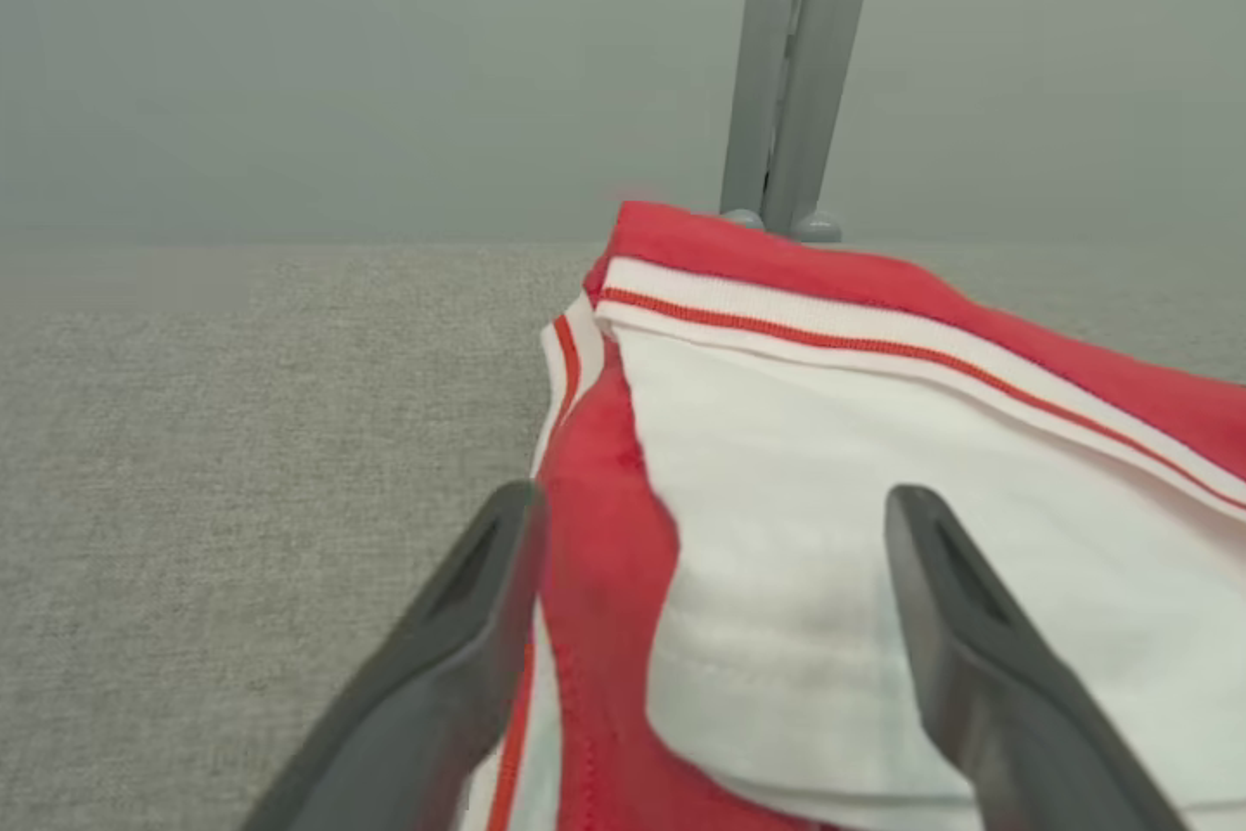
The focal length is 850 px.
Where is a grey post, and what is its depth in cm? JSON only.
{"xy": [796, 40], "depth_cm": 53.7}
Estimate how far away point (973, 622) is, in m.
0.09
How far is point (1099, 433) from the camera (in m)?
0.17
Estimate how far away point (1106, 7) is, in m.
0.56
